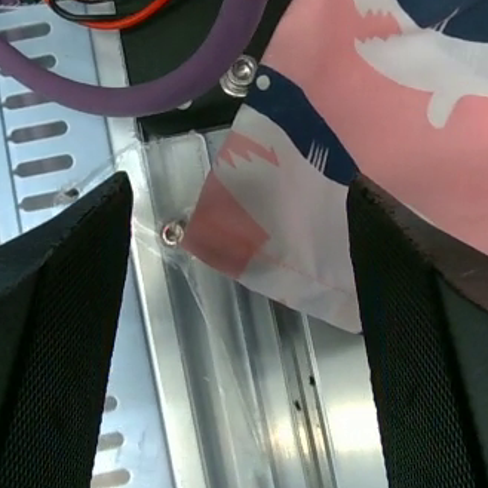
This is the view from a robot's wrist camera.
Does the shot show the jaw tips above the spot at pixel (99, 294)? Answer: Yes.
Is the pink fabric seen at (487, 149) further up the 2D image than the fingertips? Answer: Yes.
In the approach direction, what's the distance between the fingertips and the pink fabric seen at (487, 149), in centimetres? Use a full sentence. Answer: Along the tool axis, the pink fabric seen at (487, 149) sits beyond the tool tip by 4.2 centimetres.
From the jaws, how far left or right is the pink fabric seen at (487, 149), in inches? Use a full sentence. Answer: The left-right offset of the pink fabric seen at (487, 149) with respect to the end effector is 3.5 inches right.
